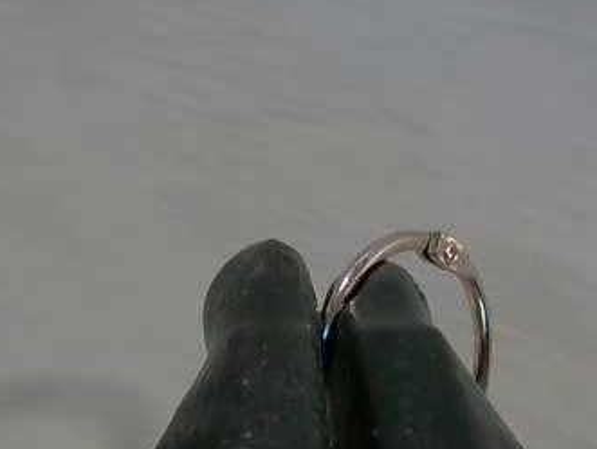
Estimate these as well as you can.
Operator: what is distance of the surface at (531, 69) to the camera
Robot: Roughly 0.125 m.
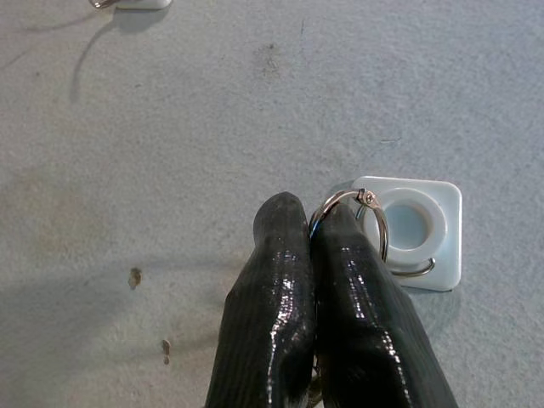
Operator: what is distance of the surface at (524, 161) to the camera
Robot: Roughly 0.134 m.
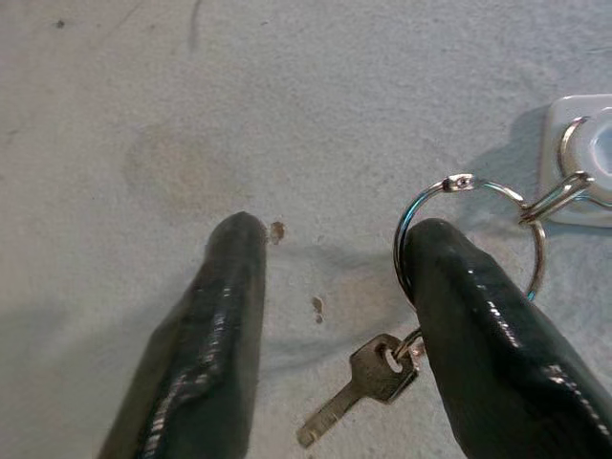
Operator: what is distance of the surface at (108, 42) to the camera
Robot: Roughly 0.245 m.
